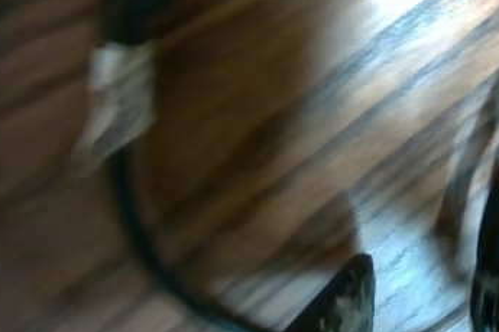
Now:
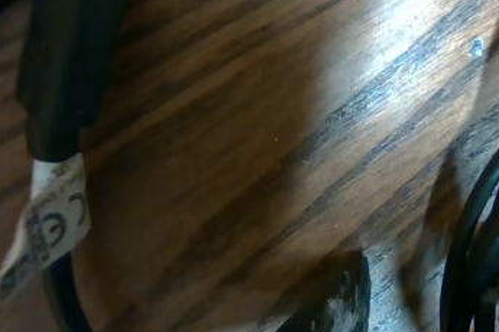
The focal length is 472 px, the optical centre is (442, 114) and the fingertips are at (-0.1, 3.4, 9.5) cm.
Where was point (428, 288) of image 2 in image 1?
[461, 215]
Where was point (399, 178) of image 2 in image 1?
[438, 106]
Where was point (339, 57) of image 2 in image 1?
out of view
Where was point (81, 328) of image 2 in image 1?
[134, 220]
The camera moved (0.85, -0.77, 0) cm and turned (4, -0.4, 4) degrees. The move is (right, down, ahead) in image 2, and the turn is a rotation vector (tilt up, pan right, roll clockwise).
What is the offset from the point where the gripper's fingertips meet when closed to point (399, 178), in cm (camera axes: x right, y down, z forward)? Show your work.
Same point in image 1: (438, 106)
Lens distortion: small
Corrected for the turn = (438, 106) rotated by (-4, 0.4, -4) degrees = (442, 139)
Parallax in x = 442 - 399 = 43 px
Pixels from centre = 442 - 442 = 0 px
Depth = (focal length * move right - pixels from centre * move ahead) / parallax = (472 * 0.85 - 0 * 0) / 43 = (401.2 - 0) / 43 = 401.2 / 43 = 9.3 cm
Right of the camera = (x - centre x) * depth / focal length = (399 - 442) * 9.3 / 472 = -0.8 cm
Down from the camera = (y - centre y) * depth / focal length = (178 - 114) * 9.3 / 472 = 1.3 cm
From the fingertips = (right, down, depth) - fingertips = (-0.8, 1.3, 9.3) - (-0.1, 3.4, 9.5) = (-0.7, -2.1, -0.2) cm
If I closed now, would that point be between the fingertips? no
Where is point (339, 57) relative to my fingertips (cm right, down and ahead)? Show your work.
Same point in image 1: out of view, so can't triangulate
Depth ~ 8.3 cm
Right of the camera = (x - centre x) * depth / focal length = (339 - 442) * 8.3 / 472 = -1.8 cm
Down from the camera = (y - centre y) * depth / focal length = (57 - 114) * 8.3 / 472 = -1.0 cm
From the fingertips = (right, down, depth) - fingertips = (-1.8, -1.0, 8.3) - (-0.1, 3.4, 9.5) = (-1.7, -4.4, -1.2) cm
If I closed now, would that point be between the fingertips? no
